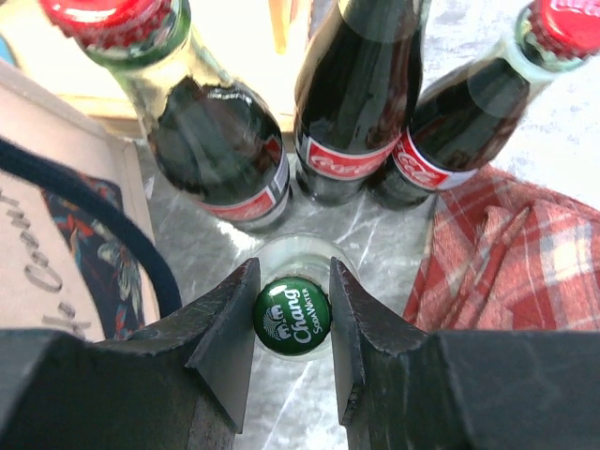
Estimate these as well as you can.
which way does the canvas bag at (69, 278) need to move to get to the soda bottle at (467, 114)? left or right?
right
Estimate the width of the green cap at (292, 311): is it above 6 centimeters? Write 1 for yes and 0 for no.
0
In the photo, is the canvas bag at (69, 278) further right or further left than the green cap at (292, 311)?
left
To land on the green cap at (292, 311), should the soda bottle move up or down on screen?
down
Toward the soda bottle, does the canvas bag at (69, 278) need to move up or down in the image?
up
